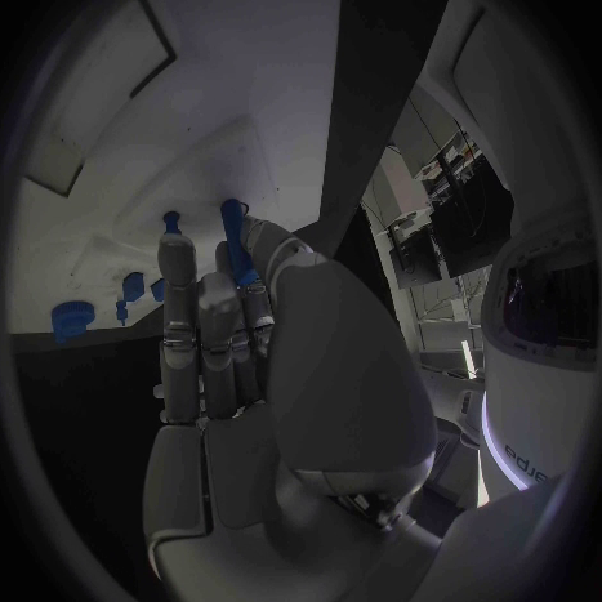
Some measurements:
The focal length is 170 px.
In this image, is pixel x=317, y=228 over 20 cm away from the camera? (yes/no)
Yes.

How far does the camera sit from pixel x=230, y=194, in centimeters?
10.6 cm.

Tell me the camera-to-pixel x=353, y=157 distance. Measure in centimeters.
13.7 cm.

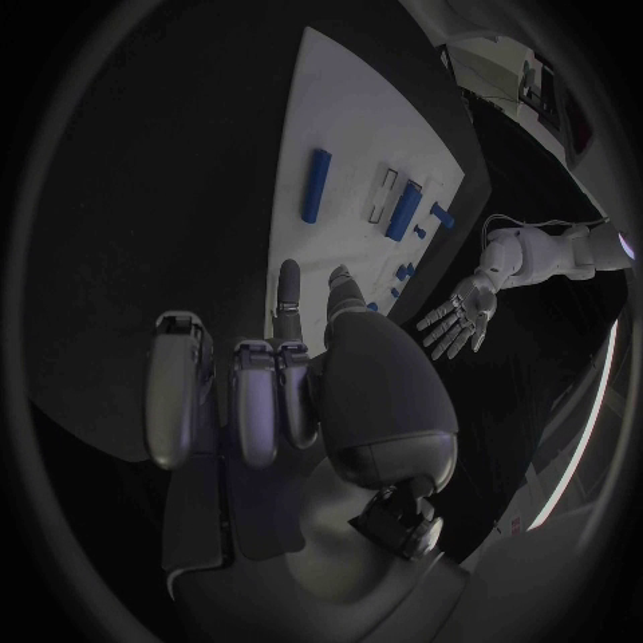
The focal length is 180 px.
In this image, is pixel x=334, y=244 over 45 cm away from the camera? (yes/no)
No.

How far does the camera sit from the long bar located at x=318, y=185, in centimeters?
12.7 cm.

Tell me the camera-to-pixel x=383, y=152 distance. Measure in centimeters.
14.8 cm.

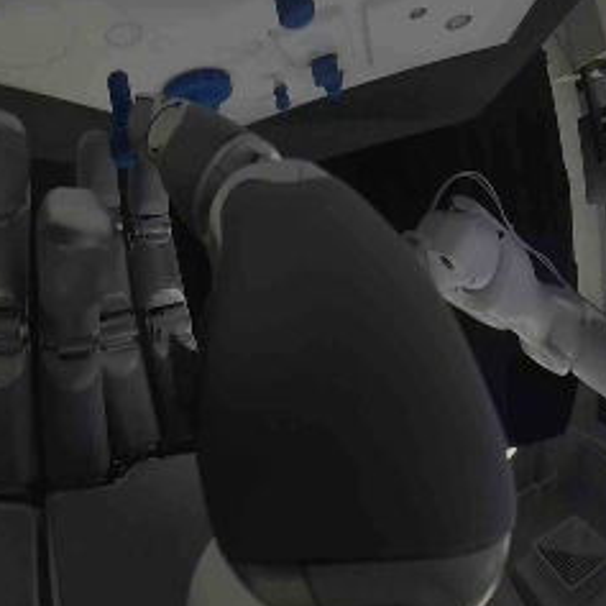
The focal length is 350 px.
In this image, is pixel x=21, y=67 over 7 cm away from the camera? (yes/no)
Yes.

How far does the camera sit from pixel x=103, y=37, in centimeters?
14.0 cm.

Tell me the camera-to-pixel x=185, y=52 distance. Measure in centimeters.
19.0 cm.

